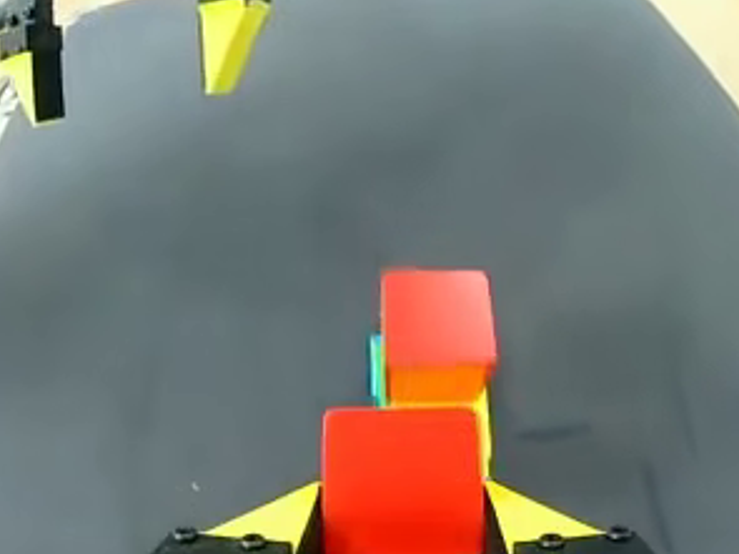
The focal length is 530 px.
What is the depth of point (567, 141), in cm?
35.5
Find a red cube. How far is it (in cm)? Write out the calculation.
Pixel: (402, 477)
Endpoints: (321, 486), (482, 486)
Span in the image = 482 - 321 = 161 px
Physical span: about 3.0 cm
Distance = focal length * physical span / span in the image = 530 * 3.0 / 161 = 9.9 cm
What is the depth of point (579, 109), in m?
0.376
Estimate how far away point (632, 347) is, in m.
0.272
